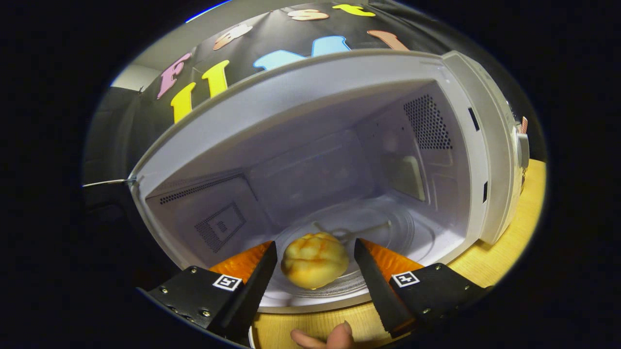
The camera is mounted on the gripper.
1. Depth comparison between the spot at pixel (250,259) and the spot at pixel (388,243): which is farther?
The spot at pixel (388,243).
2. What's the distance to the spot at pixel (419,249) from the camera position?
12.5 centimeters.
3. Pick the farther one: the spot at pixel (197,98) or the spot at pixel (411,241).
The spot at pixel (197,98).
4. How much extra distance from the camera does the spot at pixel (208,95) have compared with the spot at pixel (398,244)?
22.2 centimeters.
